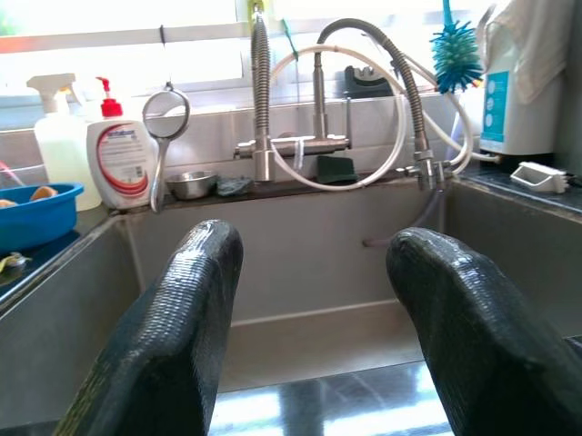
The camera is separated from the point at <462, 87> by 47.6 centimeters.
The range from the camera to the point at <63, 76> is 53.2 centimeters.
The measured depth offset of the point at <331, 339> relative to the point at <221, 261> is 49.4 centimeters.
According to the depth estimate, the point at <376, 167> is 64.3 centimeters from the camera.
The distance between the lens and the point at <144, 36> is 57.7 centimeters.
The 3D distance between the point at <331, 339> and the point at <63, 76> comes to 56.0 centimeters.
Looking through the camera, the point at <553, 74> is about 48.3 centimeters away.
